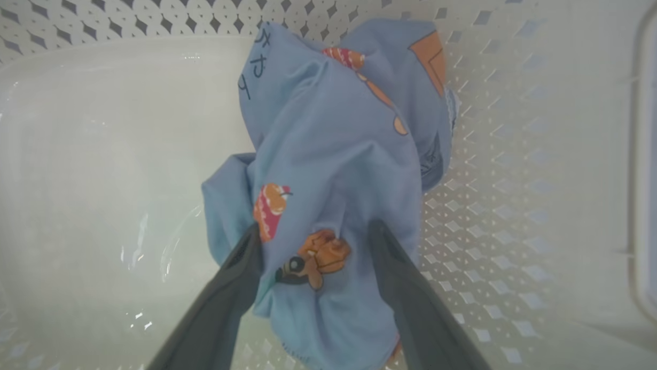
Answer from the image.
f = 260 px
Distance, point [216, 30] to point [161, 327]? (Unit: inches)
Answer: 6.7 in.
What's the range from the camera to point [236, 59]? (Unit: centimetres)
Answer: 14.1 cm.
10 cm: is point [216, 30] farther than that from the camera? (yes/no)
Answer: Yes.
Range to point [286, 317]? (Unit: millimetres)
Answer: 104 mm.
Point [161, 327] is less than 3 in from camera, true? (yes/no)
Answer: No.
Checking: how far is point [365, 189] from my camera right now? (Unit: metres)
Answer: 0.095 m.
